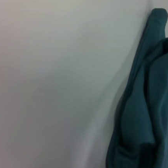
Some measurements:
Query: I'd like the distance from the camera to the blue shirt near (157, 109).
(A) 7.9 in (B) 4.4 in (C) 14.2 in
Result: A
Query: I need the actual distance from the spot at pixel (162, 136) to the blue shirt near (157, 109), not the on-screen one.
Result: 0.9 in.
Query: Can you estimate how far the spot at pixel (84, 73) is from the spot at pixel (146, 135)?
(A) 7.6 in (B) 4.7 in (C) 12.3 in (D) 2.9 in
Result: D
Query: Nearer to camera: the spot at pixel (146, 135), or the spot at pixel (87, 3)?
(A) the spot at pixel (146, 135) (B) the spot at pixel (87, 3)
Result: B
Query: What's the z-distance of the spot at pixel (162, 136) from the camera?
(A) 7.6 in (B) 4.4 in (C) 13.0 in
Result: A
Query: Is the spot at pixel (84, 73) more remote from the camera than the spot at pixel (19, 19)?
(A) No (B) Yes
Result: B
Query: Find the real distance, not the image one, between the spot at pixel (21, 64) and the spot at pixel (87, 3).
(A) 2.8 in (B) 9.7 in (C) 5.2 in
Result: A
Query: From the camera, how far is the spot at pixel (108, 16)?
(A) 7.3 in (B) 13.0 in
Result: A
